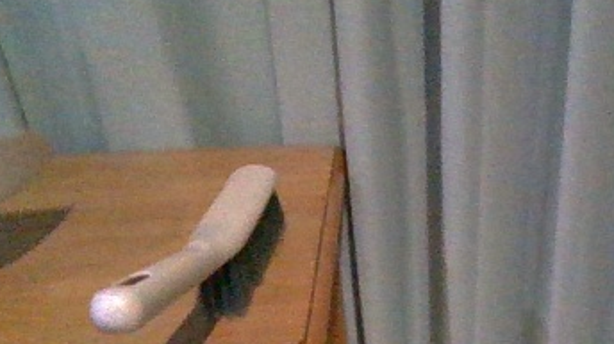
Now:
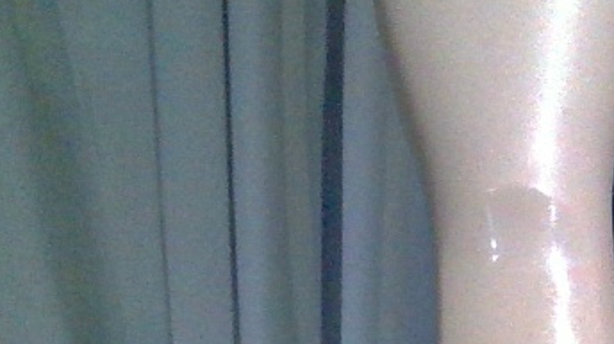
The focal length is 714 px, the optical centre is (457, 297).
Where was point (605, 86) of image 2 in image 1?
out of view
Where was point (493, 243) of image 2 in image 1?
out of view
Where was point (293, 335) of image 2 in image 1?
[394, 97]
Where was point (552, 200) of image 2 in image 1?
out of view
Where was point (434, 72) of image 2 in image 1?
out of view
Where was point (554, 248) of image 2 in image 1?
out of view
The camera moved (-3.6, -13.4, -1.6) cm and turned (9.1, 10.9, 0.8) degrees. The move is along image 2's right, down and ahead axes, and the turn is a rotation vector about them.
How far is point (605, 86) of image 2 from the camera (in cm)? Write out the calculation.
In image 1: out of view, so can't triangulate
Estimated depth ~ 9.0 cm
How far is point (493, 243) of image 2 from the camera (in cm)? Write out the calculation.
In image 1: out of view, so can't triangulate
Estimated depth ~ 8.1 cm
